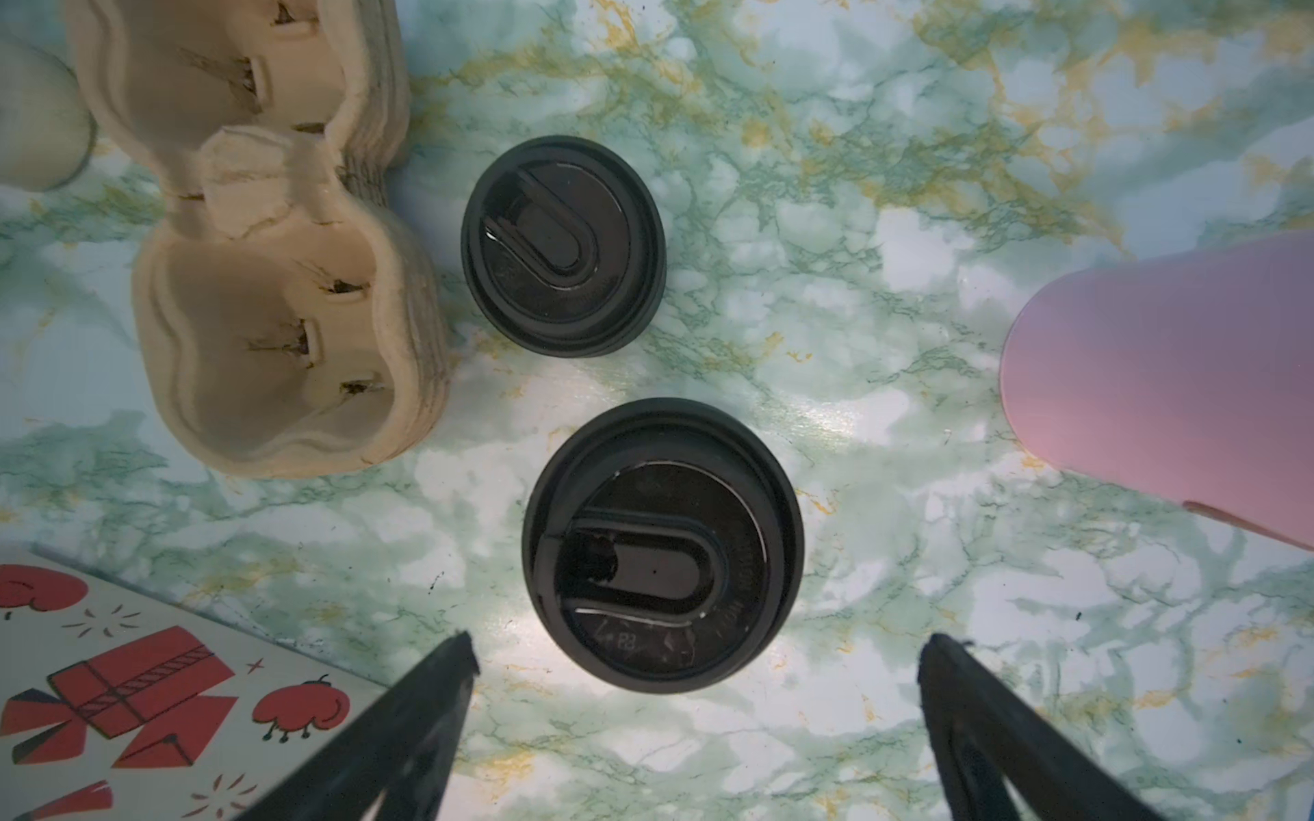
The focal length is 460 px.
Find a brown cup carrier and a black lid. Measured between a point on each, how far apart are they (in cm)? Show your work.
Brown cup carrier: pixel (253, 98), depth ≈ 20.5 cm
Black lid: pixel (563, 241), depth ≈ 18.8 cm
Gap across the image ≈ 15.9 cm
Depth gap = 20.5 - 18.8 = 1.7 cm
Straight-line distance = sqrt(gap across the image^2 + depth gap^2) = sqrt(15.9^2 + 1.7^2) = 16.0 cm
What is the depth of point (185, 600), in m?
0.25
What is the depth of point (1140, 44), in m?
0.24
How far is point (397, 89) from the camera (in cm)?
18.7
